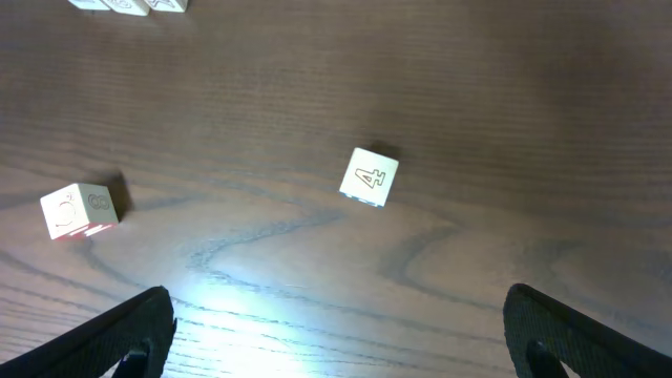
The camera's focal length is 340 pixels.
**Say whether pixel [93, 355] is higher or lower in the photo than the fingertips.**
Pixel [93, 355] is lower in the photo.

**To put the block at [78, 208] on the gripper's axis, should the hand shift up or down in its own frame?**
Shift down.

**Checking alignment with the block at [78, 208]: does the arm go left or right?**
Left, that's it.

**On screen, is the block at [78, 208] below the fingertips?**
No.

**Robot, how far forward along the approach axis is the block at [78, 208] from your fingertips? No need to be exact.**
Approx. 13 cm.

